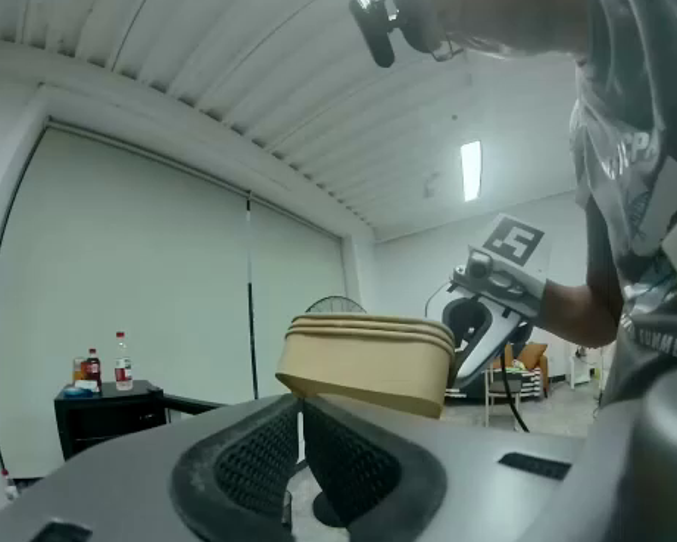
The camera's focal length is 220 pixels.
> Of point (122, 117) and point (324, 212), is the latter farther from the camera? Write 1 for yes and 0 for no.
1
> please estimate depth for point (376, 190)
262 cm
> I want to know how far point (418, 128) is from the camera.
180 cm
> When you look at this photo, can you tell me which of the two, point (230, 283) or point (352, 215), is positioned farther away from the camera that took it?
point (352, 215)
